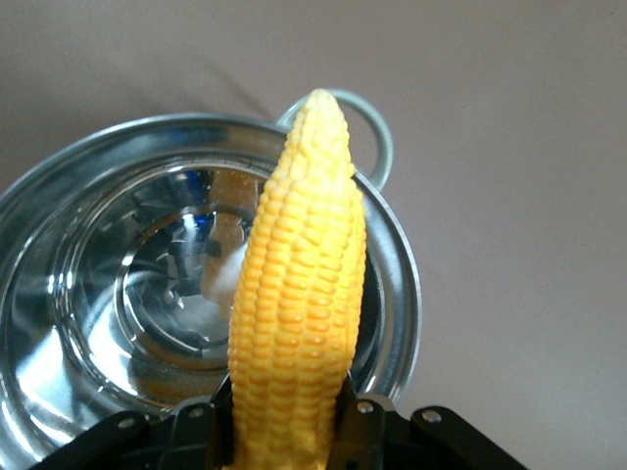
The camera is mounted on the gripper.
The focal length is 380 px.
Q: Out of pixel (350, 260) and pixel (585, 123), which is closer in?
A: pixel (350, 260)
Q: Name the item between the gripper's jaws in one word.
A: Corn
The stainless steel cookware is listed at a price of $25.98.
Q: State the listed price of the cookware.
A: The cookware is listed at $25.98.
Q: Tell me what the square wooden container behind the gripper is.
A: It's round and metal, not square and wooden.
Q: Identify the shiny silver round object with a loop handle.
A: A metal pot or pan
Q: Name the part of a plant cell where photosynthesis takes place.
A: The chloroplast
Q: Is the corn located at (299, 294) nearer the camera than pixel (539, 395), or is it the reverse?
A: the corn located at (299, 294)
